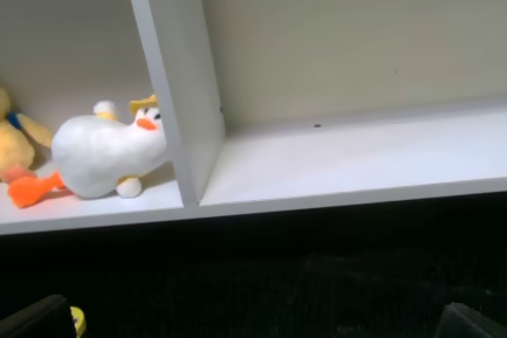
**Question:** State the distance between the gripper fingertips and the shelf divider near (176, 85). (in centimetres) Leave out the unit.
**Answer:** 22.9

